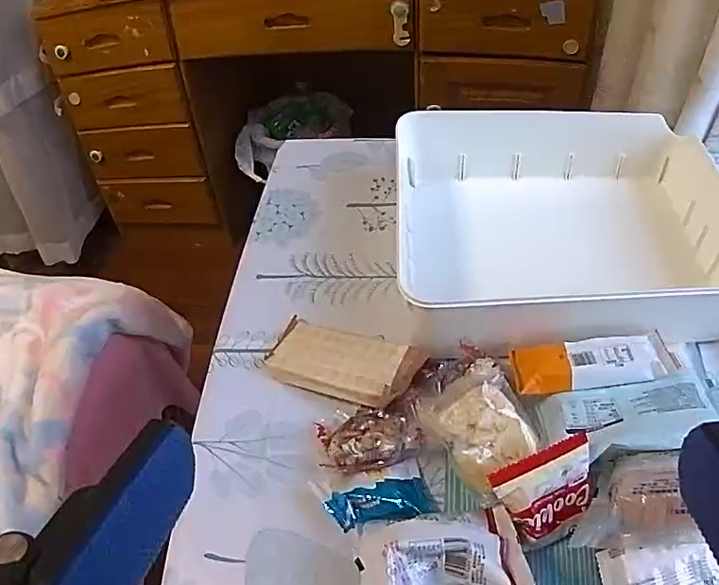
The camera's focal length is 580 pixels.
- For this image, is the camera closer to the surface at [10, 335] or not, when compared with the surface at [497, 320]?
- no
- Where along the depth axis is the surface at [655, 455], counting from the camera? Use a full sentence.
- The camera sees the surface at [655, 455] at a depth of 35.8 cm.
- What depth does the camera see the surface at [613, 146] at? Use a full sentence.
- In camera coordinates, the surface at [613, 146] has a depth of 56.8 cm.
- Distance of the surface at [638, 229] from the lens? Use a full sentence.
- From where the picture was taken, the surface at [638, 229] is about 56.8 cm away.
- Which one's nearer, the surface at [45, 220] or the surface at [502, 104]? Use a full sentence.
- Between the surface at [45, 220] and the surface at [502, 104], the one more in the foreground is the surface at [502, 104].
